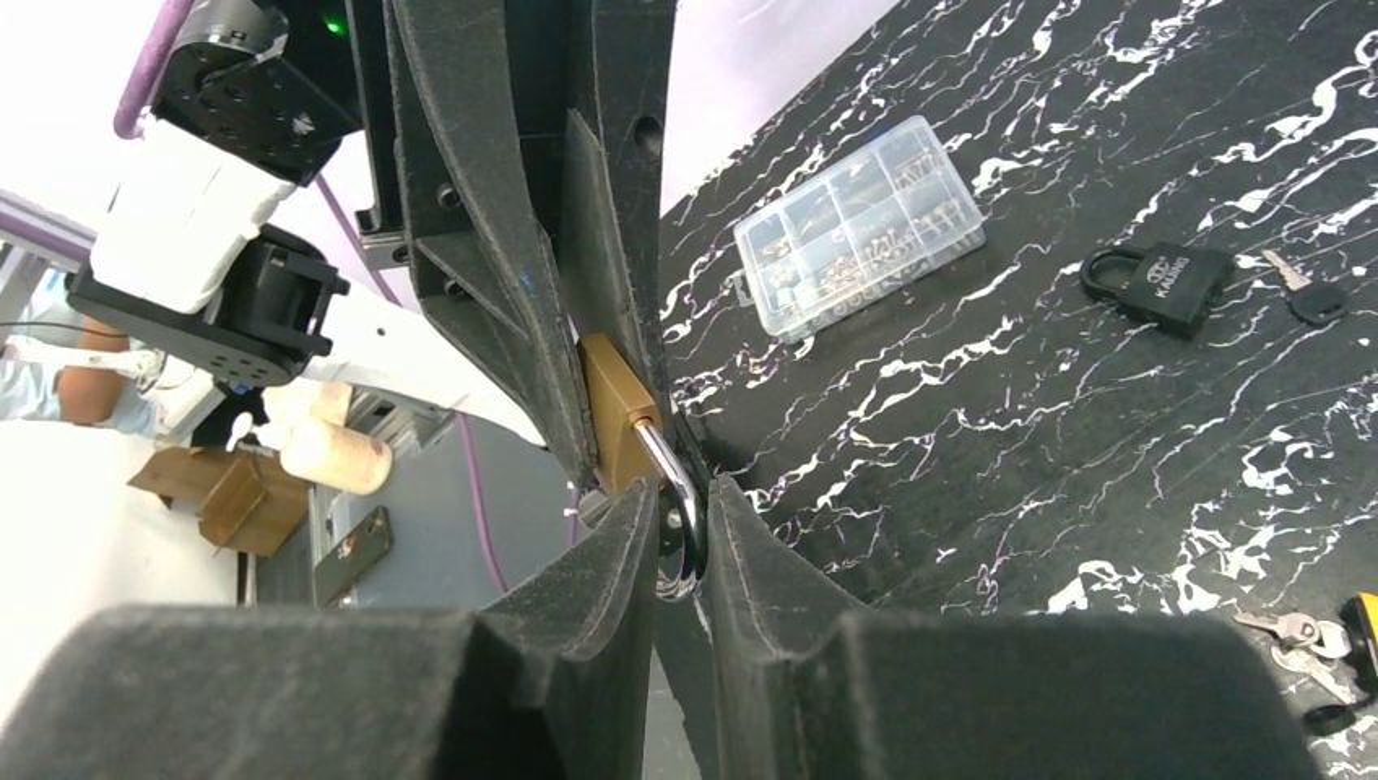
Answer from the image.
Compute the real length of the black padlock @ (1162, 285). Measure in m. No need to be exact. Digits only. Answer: 0.09
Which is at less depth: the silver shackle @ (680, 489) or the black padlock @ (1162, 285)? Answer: silver shackle
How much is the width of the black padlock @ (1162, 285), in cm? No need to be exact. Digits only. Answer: 6
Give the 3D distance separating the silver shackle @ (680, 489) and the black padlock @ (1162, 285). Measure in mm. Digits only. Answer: 466
